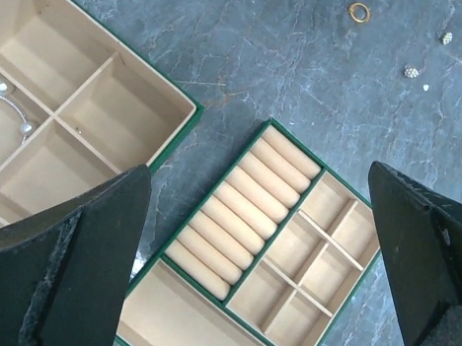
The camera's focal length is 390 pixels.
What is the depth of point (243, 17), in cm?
38.0
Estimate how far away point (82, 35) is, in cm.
33.7
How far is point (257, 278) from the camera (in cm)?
33.5
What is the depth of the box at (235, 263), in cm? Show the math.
Physical size ≈ 15.2 cm
Endpoints: (186, 221), (322, 337)
Apparent size = √((322 - 186)² + (337 - 221)²) = 179 px
Depth = focal length × physical size / apparent size = 390 × 15.2 / 179 = 33.1 cm
